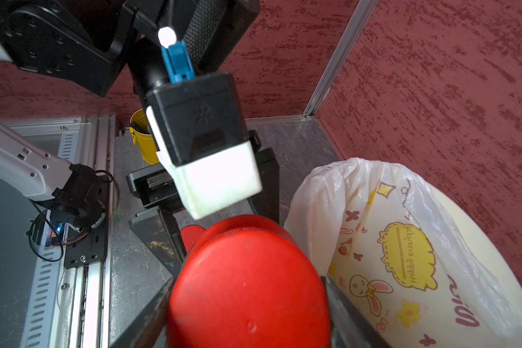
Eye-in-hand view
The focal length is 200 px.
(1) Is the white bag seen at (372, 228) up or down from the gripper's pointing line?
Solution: down
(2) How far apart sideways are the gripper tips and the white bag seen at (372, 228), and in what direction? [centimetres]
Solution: right: 19.7 cm
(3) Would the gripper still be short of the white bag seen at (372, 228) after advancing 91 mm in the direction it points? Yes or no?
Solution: yes
